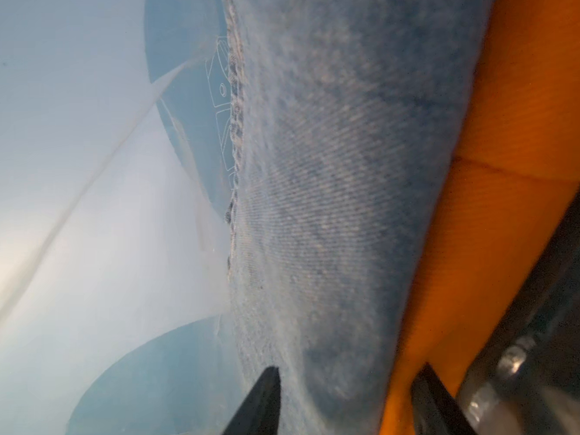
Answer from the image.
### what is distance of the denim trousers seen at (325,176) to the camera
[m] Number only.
0.069

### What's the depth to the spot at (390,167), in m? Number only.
0.058

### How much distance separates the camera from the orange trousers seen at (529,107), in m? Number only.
0.049

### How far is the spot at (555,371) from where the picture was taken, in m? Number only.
0.063

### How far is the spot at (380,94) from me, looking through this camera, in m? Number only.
0.053

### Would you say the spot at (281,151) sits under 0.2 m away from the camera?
Yes

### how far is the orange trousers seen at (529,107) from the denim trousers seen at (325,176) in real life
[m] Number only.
0.042

